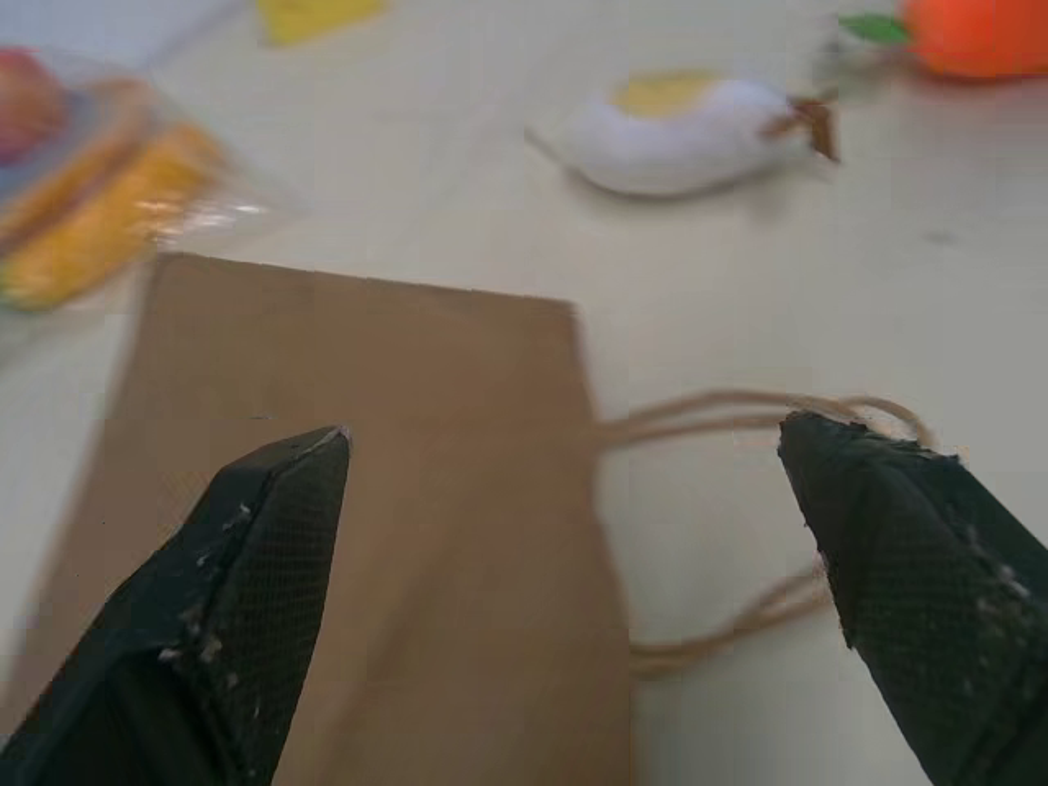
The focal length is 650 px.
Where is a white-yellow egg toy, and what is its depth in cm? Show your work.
Position in the image: (682, 131)
Opposite edges: (683, 72), (698, 190)
Size in pixels = sqrt((698 - 683)^2 + (190 - 72)^2) = 119 px
Real size ≈ 5.1 cm
Depth = focal length * real size / size in pixels = 650 * 5.1 / 119 = 27.9 cm
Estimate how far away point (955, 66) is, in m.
0.27
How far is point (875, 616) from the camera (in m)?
0.08
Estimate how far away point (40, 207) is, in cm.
34.3
